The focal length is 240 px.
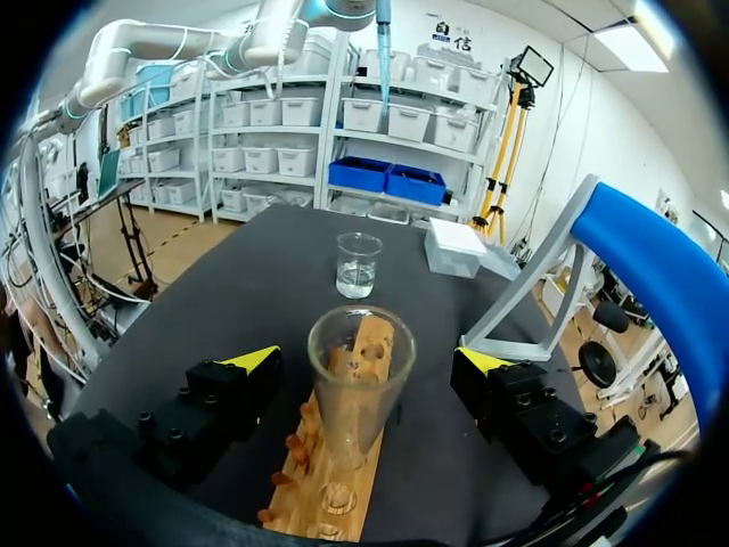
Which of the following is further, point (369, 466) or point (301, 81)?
point (301, 81)

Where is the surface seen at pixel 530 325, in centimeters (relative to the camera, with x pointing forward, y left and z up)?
(35.8, -29.4, -10.8)

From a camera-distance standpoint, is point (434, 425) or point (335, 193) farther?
point (335, 193)

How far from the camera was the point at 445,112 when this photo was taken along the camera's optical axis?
1288 mm

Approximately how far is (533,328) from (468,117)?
1383 mm

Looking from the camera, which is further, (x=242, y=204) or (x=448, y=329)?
(x=242, y=204)

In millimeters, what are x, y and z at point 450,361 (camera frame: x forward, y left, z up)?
(286, -107, -125)

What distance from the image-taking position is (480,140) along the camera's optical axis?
5.390 feet

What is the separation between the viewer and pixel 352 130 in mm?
1493

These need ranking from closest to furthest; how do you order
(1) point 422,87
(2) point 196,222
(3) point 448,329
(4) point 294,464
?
1. (4) point 294,464
2. (3) point 448,329
3. (1) point 422,87
4. (2) point 196,222

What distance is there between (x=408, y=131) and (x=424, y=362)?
4.995 feet

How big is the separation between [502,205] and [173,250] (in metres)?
3.125

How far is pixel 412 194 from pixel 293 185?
1.150 m

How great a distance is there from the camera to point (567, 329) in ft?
4.834

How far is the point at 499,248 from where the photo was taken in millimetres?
550

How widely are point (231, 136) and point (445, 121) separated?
86.32 inches

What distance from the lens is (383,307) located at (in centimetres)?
36.0

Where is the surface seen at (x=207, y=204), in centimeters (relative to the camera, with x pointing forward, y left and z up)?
(214.5, 177.2, 67.9)

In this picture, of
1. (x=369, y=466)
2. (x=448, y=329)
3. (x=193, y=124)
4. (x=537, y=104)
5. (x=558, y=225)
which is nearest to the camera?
(x=369, y=466)

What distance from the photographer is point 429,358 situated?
28.9cm

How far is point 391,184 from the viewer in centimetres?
160.6

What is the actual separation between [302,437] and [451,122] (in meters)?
1.688

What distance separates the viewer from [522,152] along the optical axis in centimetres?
174.7
